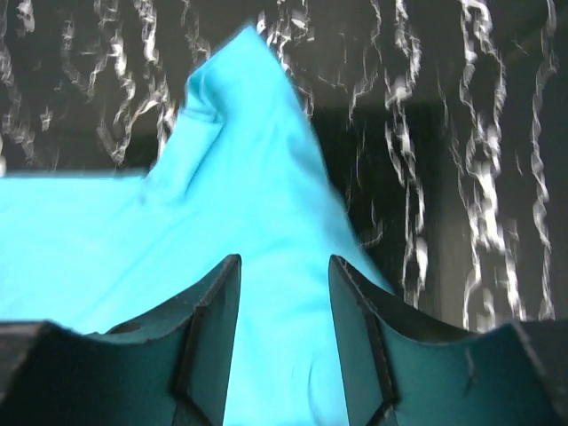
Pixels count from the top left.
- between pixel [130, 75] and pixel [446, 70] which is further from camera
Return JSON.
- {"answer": "pixel [130, 75]"}
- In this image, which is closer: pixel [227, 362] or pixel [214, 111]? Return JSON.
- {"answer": "pixel [227, 362]"}
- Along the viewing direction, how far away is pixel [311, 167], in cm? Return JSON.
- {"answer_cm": 28.8}
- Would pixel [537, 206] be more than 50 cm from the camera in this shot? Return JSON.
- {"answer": false}
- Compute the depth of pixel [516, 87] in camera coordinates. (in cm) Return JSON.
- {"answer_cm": 25.9}
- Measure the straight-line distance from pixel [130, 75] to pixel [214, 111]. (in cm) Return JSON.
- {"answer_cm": 9.7}
